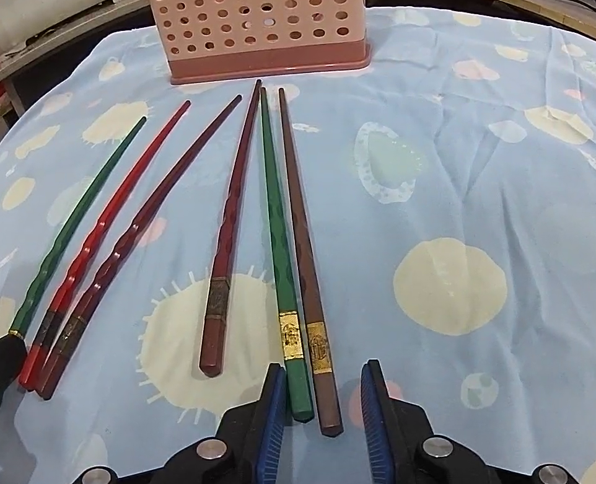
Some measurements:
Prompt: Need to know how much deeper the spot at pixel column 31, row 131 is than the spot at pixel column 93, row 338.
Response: 19.2 cm.

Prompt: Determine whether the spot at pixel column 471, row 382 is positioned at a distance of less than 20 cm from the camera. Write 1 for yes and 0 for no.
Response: 1

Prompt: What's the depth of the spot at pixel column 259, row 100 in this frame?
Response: Depth: 27.1 cm.

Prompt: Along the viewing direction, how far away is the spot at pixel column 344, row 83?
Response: The camera is 27.2 cm from the spot at pixel column 344, row 83.

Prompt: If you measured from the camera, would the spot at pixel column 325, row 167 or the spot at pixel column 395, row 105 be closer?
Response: The spot at pixel column 325, row 167, I think.

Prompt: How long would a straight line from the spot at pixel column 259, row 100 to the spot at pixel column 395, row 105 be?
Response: They're about 9.8 cm apart.

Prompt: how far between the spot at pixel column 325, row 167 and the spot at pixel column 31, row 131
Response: I'd say 35.1 cm.

